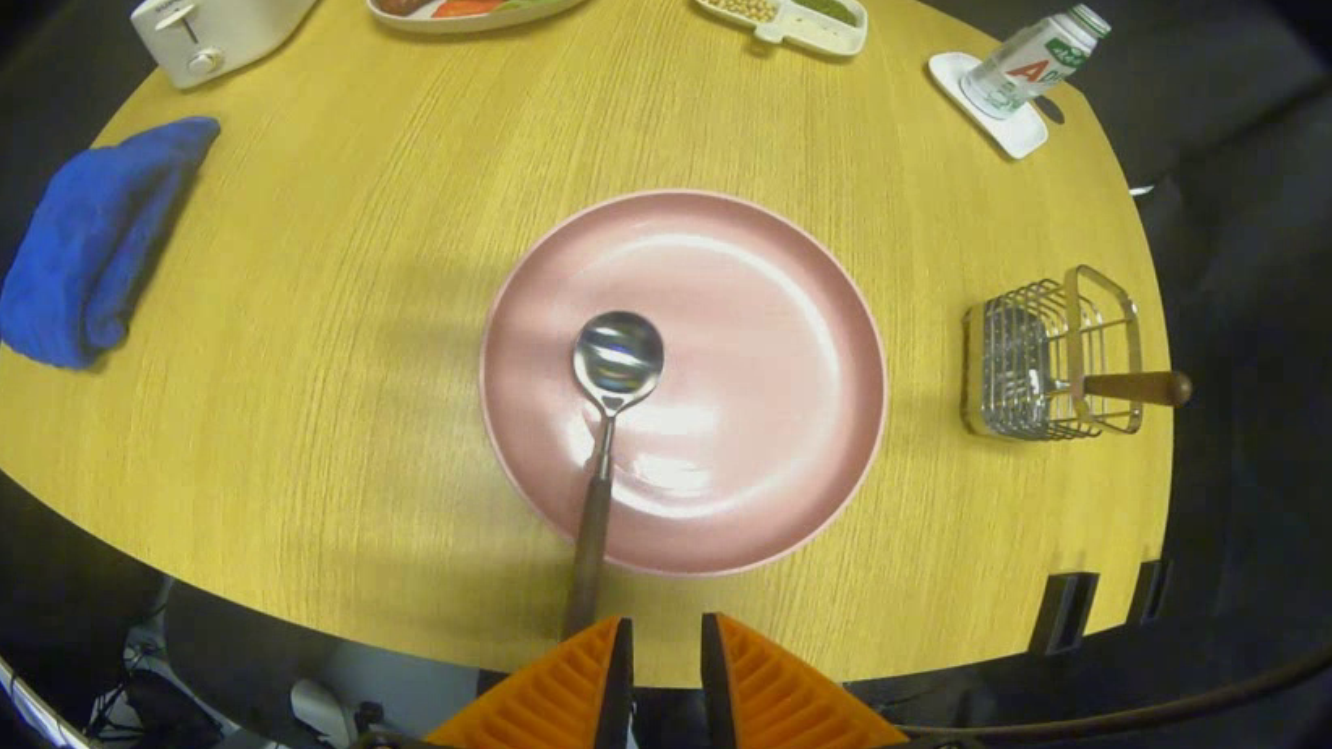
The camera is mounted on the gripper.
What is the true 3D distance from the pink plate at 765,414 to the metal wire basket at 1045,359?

21.0 centimetres

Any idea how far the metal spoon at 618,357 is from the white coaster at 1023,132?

53.0 centimetres

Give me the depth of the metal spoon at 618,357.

24.8 centimetres

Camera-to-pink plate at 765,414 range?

27.8 centimetres

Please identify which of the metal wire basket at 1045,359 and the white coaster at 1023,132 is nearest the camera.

the metal wire basket

